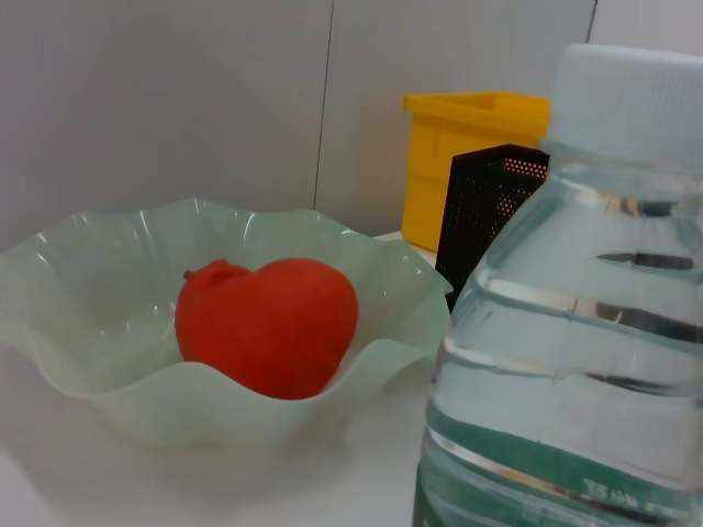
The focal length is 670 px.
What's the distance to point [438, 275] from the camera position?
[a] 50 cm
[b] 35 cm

[b]

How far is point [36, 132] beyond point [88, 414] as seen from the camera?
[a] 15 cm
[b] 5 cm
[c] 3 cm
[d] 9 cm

[d]

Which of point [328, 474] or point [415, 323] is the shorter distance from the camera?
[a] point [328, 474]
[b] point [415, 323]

[a]

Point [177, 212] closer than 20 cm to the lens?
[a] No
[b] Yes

[a]

